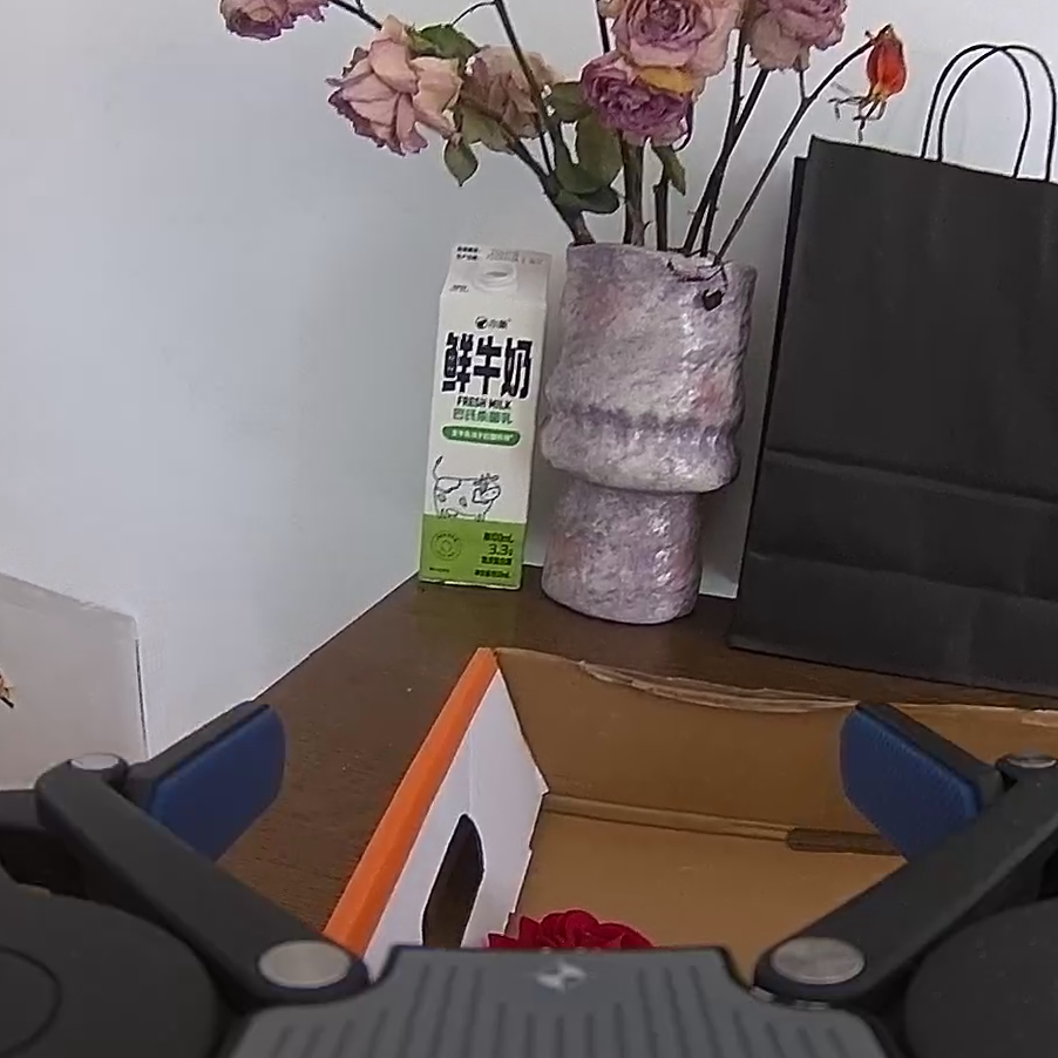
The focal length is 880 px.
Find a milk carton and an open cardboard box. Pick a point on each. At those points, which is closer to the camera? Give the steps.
Milk carton: at (481, 425), depth ~ 58.8 cm
Open cardboard box: at (690, 741), depth ~ 34.0 cm
Comparison: 34.0 < 58.8
Closer to the camera: open cardboard box
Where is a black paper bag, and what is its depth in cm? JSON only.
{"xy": [960, 425], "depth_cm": 50.3}
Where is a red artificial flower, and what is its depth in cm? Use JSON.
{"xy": [572, 931], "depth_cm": 23.6}
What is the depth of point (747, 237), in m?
0.594
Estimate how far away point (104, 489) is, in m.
0.807
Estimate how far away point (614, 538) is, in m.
0.571
